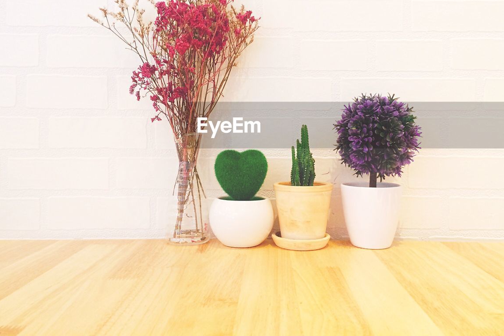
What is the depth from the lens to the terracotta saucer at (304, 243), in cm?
97.0
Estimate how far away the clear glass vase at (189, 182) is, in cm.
101.5
